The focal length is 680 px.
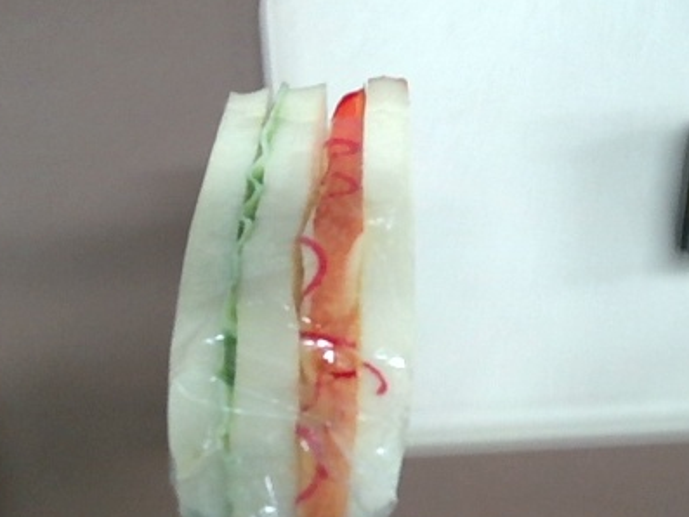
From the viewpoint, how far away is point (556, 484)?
1.262 ft

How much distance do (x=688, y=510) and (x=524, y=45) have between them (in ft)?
0.927

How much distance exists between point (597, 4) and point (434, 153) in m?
0.107

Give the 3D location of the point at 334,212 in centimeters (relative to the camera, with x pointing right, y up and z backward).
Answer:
(-0.2, 0.9, -13.8)

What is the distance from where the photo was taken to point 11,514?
15.79 inches

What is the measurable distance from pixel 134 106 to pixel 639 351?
0.984ft

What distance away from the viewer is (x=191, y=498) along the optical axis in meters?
0.120

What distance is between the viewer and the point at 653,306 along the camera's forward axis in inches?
14.09

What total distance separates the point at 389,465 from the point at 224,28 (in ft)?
0.899

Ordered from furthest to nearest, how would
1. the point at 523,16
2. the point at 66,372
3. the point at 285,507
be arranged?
the point at 66,372, the point at 523,16, the point at 285,507

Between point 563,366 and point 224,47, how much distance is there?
247 millimetres

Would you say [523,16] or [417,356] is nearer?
[523,16]

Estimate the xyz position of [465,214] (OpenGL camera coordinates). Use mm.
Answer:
(64, 23, -352)

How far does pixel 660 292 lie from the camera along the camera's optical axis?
35.6 centimetres

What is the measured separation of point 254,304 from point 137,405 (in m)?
0.286

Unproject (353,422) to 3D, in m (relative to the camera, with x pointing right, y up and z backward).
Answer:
(0.002, -0.030, -0.122)

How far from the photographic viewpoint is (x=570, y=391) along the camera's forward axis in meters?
0.371

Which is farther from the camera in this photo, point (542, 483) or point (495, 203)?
point (542, 483)

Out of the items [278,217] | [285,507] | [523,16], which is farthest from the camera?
[523,16]

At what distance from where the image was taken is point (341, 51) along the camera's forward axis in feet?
1.108

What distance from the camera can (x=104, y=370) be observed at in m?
0.381

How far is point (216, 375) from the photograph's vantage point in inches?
4.90

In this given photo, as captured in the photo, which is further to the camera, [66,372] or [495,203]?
[66,372]
